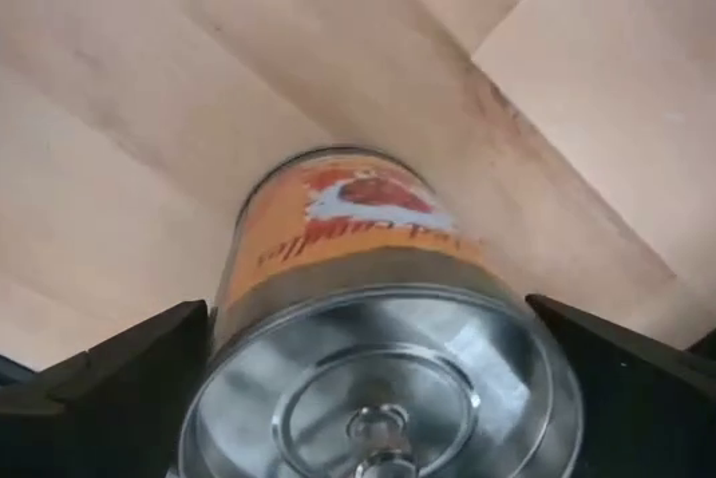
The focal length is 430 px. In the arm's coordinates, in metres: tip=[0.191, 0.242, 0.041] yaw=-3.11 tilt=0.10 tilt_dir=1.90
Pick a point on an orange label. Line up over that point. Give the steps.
Orange label: at (345, 204)
Going straight down, the gripper lands at: (370, 312)
Offset right in the picture ≈ -0.006 m
Offset up in the picture ≈ 0.028 m
Picture right, in the arm's axes = (cos(yaw), sin(yaw)) = (cos(-3.11), sin(-3.11)) = (-1.000, -0.032)
Picture up, in the arm's axes = (-sin(yaw), cos(yaw)) = (0.032, -1.000)
Move = offset right · picture right + offset up · picture up = -0.006 · (-1.000, -0.032) + 0.028 · (0.032, -1.000) = (0.007, -0.028) m
New position = tip + move = (0.191, 0.242) + (0.007, -0.028) = (0.198, 0.214) m
Distance to move = √(0.007² + (-0.028)²) = 0.029 m
Lined up already (within 0.02 m)? 0.029 ≥ 0.02, so no
